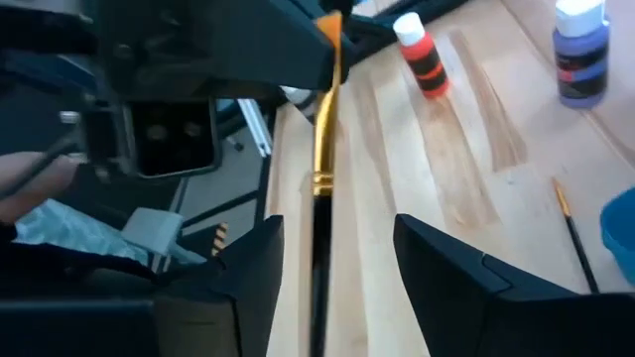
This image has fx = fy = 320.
Which direction along each gripper axis, and how far, to get the fingertips on the paintbrush at (329, 23)?
Options: 0.3 inches to the left / 2.5 inches down / 0.2 inches back | 0.3 inches to the left / 2.5 inches up / 0.2 inches back
0.3 inches to the left / 2.5 inches up / 0.2 inches back
